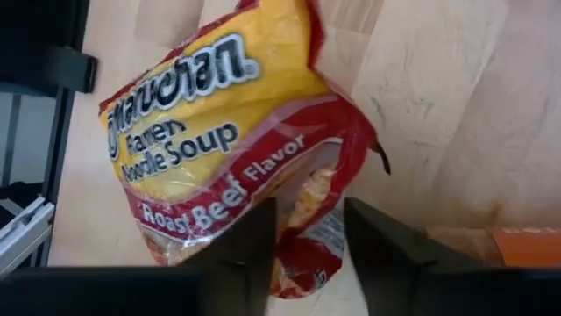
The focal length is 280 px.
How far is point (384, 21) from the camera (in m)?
0.12
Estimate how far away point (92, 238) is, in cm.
20.8
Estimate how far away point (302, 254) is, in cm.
9.5
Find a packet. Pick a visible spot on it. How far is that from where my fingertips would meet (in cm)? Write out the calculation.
Where the fingertips would meet: pixel (309, 207), depth ≈ 10.9 cm
Packet: pixel (234, 131), depth ≈ 8.9 cm
Ahead = object depth − fingertip depth = 8.9 − 10.9 = -2.0 cm
Right of the fingertips ≈ -2.6 cm
Down from the fingertips ≈ -2.7 cm
Straight-line distance = √(ahead² + right² + down²) = √((-2.0)² + (-2.6)² + (-2.7)²) = 4.2 cm
